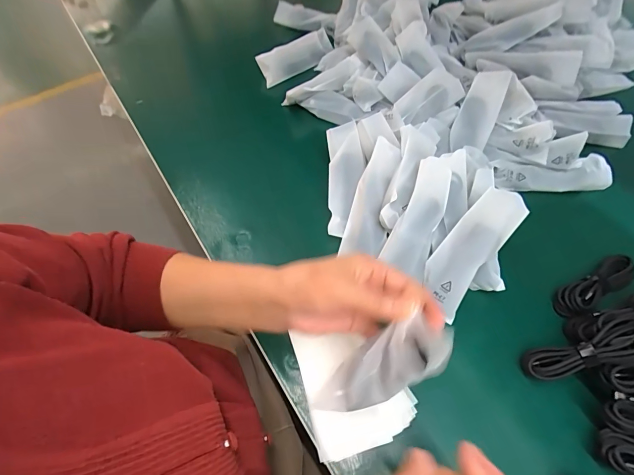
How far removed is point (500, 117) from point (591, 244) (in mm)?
204

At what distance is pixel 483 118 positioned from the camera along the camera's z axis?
484 millimetres

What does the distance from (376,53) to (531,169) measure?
0.923 ft

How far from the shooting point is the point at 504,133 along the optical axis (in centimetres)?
49.4

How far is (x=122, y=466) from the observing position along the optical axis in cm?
18.7

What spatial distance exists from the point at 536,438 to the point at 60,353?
409 mm

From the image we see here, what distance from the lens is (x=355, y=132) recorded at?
0.459m

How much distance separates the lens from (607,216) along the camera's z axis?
0.466 m

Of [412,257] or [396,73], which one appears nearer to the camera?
[412,257]

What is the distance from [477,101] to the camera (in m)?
0.486

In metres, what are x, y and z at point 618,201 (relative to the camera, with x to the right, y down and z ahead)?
(0.411, -0.049, 0.480)

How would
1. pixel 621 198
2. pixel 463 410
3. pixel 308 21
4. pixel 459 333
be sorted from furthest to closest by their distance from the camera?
pixel 308 21, pixel 621 198, pixel 459 333, pixel 463 410

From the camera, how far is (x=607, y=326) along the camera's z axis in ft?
1.117

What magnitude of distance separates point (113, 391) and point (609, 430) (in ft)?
1.361

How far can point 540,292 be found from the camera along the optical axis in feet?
1.345

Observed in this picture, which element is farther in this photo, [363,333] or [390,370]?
[363,333]

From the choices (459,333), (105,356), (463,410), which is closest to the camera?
(105,356)

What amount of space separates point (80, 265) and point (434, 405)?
0.358 meters

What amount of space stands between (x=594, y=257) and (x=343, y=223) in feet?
1.008

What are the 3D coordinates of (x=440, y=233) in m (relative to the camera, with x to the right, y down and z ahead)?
(0.146, -0.005, 0.418)

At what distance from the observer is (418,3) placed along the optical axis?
585 mm

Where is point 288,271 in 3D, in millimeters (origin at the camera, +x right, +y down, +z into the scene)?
(-23, 28, 290)

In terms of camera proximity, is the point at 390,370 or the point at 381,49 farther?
the point at 381,49
